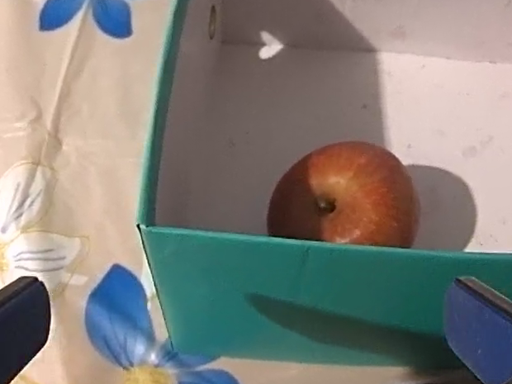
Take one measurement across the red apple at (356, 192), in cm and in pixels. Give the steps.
True span ≈ 6.0 cm
Opposite edges: (275, 187), (416, 196)
Apparent span = √((416 − 275)² + (196 − 187)²) = 141 px
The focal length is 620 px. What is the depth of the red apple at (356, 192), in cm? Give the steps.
Distance from the camera = focal length × true span ÷ apparent span = 620 × 6.0 ÷ 141 = 26.4 cm
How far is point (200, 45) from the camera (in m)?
0.30
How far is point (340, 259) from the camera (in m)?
0.18
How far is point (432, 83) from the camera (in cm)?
36.7
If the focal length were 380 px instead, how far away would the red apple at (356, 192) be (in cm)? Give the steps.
Distance from the camera = focal length × true span ÷ apparent span = 380 × 6.0 ÷ 141 = 16.2 cm
